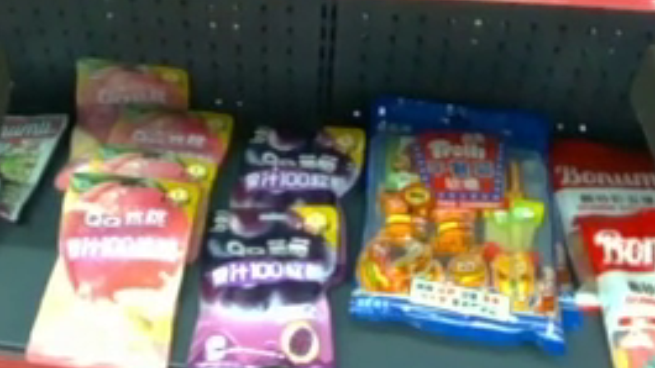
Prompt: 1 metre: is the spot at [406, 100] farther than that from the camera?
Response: No

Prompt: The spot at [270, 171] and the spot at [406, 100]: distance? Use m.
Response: About 0.146 metres

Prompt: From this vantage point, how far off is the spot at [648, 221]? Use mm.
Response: About 679 millimetres

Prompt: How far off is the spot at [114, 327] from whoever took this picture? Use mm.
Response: About 617 millimetres

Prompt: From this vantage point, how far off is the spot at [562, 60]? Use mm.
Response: About 735 millimetres

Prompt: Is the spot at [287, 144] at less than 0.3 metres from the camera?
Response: No

